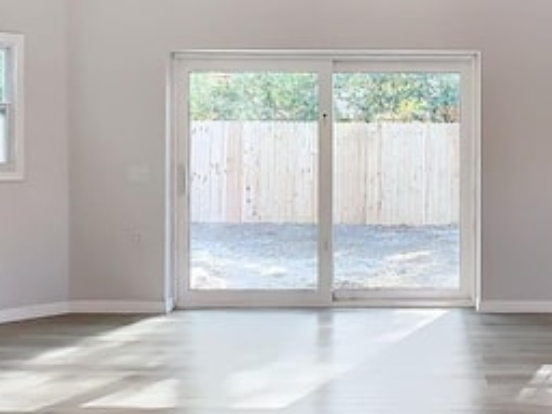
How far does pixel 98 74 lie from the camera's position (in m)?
5.50

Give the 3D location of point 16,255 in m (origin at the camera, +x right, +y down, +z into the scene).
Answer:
(-1.85, 0.34, 5.49)

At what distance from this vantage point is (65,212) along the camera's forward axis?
18.4 ft

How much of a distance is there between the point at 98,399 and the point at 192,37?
2825mm

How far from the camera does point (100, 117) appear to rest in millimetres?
5527

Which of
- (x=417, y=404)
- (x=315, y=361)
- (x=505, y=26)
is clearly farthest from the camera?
(x=505, y=26)

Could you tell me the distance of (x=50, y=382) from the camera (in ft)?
13.0

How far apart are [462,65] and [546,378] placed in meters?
2.58

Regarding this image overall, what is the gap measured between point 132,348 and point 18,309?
1.34 meters

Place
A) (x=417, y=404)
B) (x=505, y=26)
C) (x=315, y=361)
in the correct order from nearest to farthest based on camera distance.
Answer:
(x=417, y=404)
(x=315, y=361)
(x=505, y=26)

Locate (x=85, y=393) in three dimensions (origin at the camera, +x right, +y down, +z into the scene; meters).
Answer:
(-0.93, 0.94, 3.78)

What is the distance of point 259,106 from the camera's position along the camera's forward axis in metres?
5.46

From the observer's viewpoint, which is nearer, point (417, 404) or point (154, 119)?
point (417, 404)

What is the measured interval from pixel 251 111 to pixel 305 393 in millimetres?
2588

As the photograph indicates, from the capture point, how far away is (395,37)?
5.08 metres

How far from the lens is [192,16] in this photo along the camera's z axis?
5.35m

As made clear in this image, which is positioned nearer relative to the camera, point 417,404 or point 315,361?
point 417,404

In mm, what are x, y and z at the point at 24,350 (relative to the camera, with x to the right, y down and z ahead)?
(-1503, 875, 4640)

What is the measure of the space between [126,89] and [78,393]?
251 centimetres

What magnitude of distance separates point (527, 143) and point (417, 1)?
4.51ft

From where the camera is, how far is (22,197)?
18.0 feet

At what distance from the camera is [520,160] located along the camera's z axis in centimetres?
496
